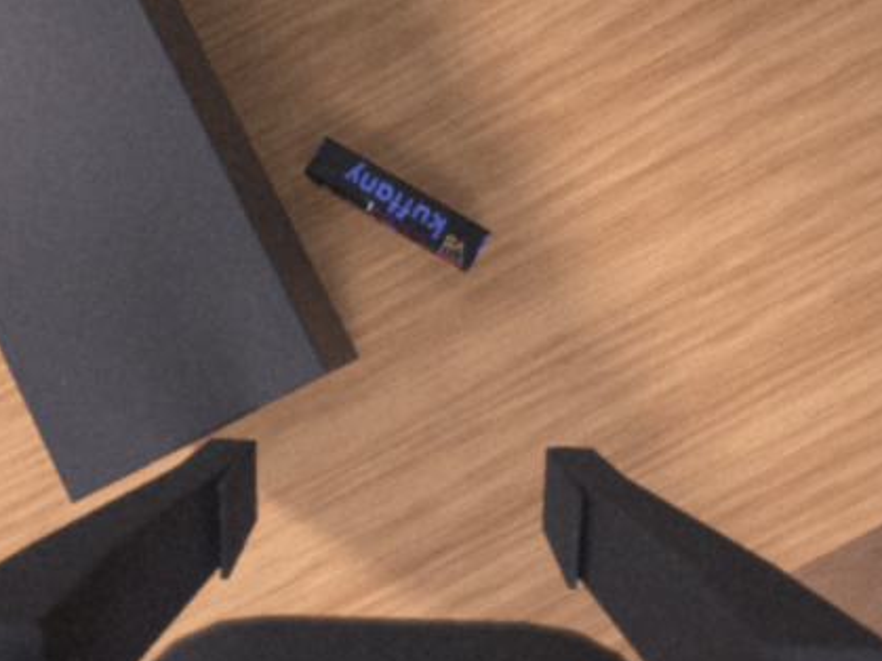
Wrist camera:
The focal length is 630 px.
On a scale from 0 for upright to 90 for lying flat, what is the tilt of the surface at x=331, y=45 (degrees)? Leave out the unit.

90

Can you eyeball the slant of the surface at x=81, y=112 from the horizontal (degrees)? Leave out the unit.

0

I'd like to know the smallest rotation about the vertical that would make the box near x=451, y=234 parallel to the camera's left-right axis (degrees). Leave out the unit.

31

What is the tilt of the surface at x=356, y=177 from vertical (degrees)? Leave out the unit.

90

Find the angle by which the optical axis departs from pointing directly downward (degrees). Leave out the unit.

2

